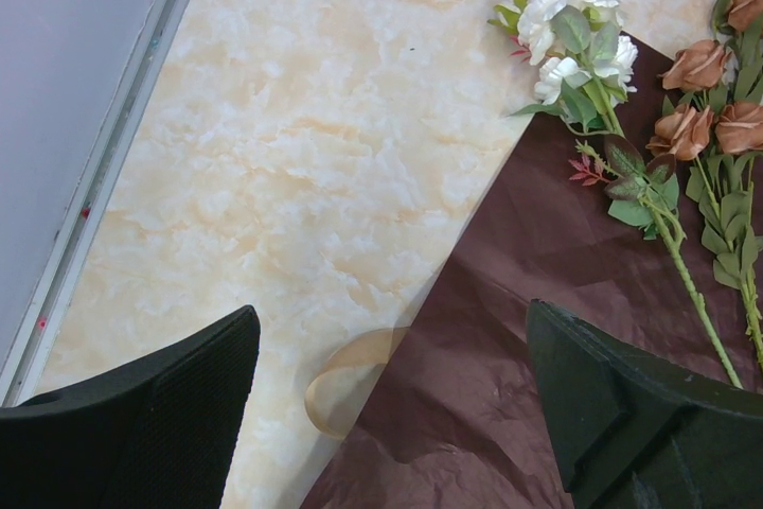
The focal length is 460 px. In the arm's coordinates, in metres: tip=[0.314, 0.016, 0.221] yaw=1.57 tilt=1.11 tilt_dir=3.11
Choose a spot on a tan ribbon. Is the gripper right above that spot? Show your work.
Tan ribbon: at (370, 349)
Spot straight below the gripper: (381, 342)
Error right in the image ≈ -0.008 m
Error up in the image ≈ -0.005 m
Image right, in the arm's axes = (cos(yaw), sin(yaw)) = (cos(1.57), sin(1.57)) = (0.001, 1.000)
Image up, in the arm's axes = (-sin(yaw), cos(yaw)) = (-1.000, 0.001)
Move = error right × image right + error up × image up = -0.008 × (0.001, 1.000) + (-0.005) × (-1.000, 0.001) = (0.005, -0.008) m
Goal = tip + move = (0.314, 0.016) + (0.005, -0.008) = (0.319, 0.008) m
Distance to move = √(0.005² + (-0.008)²) = 0.009 m
Lined up (within 0.02 m)? 0.009 < 0.02, so yes
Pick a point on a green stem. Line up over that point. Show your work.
Green stem: at (673, 246)
Spot straight below the gripper: (381, 342)
Error right in the image ≈ 0.224 m
Error up in the image ≈ 0.073 m
Image right, in the arm's axes = (cos(yaw), sin(yaw)) = (cos(1.57), sin(1.57)) = (0.001, 1.000)
Image up, in the arm's axes = (-sin(yaw), cos(yaw)) = (-1.000, 0.001)
Move = error right × image right + error up × image up = 0.224 × (0.001, 1.000) + 0.073 × (-1.000, 0.001) = (-0.073, 0.224) m
Goal = tip + move = (0.314, 0.016) + (-0.073, 0.224) = (0.241, 0.240) m
Distance to move = √((-0.073)² + 0.224²) = 0.236 m
Lined up before moving (within 0.02 m)? 0.236 ≥ 0.02, so no
